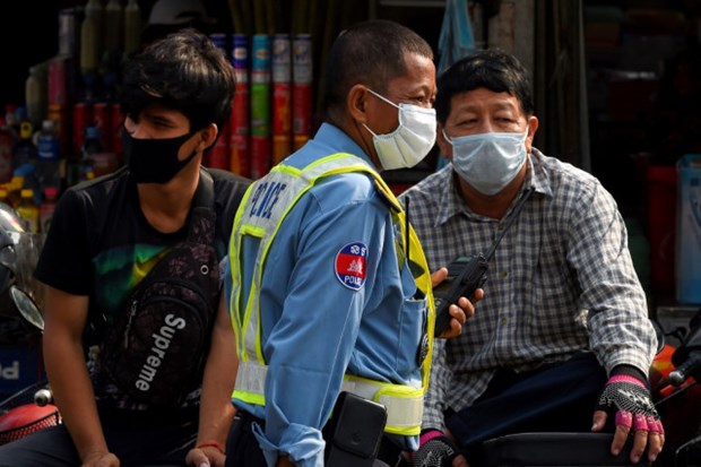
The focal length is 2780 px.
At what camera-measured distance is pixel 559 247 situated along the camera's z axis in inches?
294

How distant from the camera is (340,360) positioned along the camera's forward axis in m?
5.37

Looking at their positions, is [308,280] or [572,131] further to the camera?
[572,131]

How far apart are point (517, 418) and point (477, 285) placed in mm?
523

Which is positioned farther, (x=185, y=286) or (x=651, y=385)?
(x=651, y=385)

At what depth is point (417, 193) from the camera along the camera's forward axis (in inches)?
307

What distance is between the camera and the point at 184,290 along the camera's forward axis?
6.85m

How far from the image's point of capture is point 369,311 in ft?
18.4

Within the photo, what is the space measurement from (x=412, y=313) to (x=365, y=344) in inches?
4.8

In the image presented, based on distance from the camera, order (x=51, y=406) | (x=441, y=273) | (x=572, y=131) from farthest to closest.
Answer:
(x=572, y=131)
(x=51, y=406)
(x=441, y=273)

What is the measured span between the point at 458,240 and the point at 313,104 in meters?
4.40

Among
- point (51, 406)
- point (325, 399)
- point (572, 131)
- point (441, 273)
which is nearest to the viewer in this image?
point (325, 399)

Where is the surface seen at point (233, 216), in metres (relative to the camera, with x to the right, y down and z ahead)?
(-0.30, -0.04, 7.14)

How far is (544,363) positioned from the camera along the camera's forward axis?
739 cm

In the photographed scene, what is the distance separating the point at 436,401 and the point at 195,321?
2.70ft

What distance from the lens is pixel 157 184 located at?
697 centimetres

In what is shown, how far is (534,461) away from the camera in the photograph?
21.9ft

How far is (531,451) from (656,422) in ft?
1.00

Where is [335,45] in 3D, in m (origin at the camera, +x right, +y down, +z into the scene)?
(-0.03, -0.40, 5.97)

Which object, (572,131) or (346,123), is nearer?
(346,123)

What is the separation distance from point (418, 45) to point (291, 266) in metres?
0.63

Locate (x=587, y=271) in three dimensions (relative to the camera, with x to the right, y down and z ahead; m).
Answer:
(0.62, 0.10, 7.25)

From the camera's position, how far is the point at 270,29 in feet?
39.2
